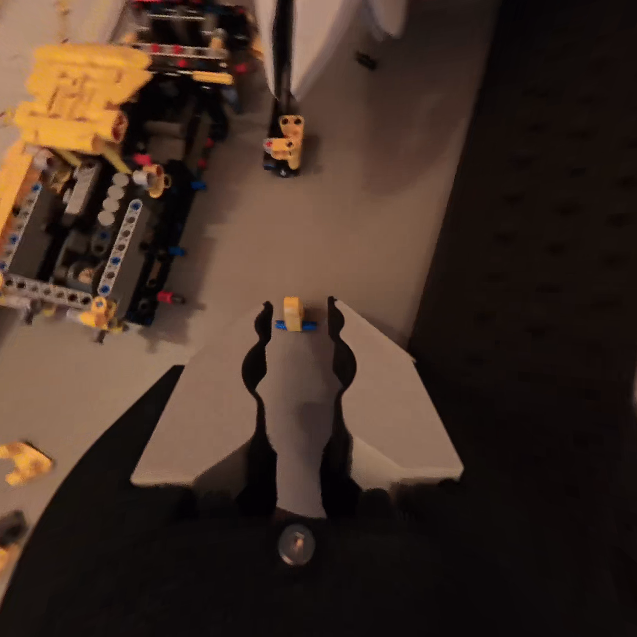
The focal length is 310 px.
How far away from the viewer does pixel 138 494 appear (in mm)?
57

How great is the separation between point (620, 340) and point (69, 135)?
274 millimetres

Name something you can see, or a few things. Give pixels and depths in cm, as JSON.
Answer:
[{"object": "blue pin", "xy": [309, 326], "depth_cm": 17.4}]

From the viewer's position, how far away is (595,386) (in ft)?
0.46

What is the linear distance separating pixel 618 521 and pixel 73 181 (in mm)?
382

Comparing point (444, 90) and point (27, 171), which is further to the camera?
point (444, 90)

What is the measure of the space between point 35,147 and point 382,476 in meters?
0.25

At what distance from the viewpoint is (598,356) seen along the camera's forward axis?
0.14 m

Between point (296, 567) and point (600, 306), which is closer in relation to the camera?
point (296, 567)

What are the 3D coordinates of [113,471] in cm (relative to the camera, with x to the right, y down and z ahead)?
(-4.3, 3.2, 6.0)

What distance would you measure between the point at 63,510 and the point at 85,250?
17.1 cm

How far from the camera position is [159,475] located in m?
0.06

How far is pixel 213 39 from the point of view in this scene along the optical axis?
20.4cm

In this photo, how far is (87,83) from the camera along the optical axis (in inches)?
6.01

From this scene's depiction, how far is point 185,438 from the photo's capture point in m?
0.07

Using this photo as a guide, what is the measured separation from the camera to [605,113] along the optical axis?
0.564 feet

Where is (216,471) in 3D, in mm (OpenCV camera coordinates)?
(-22, 33, 62)

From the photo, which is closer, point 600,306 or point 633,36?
point 600,306
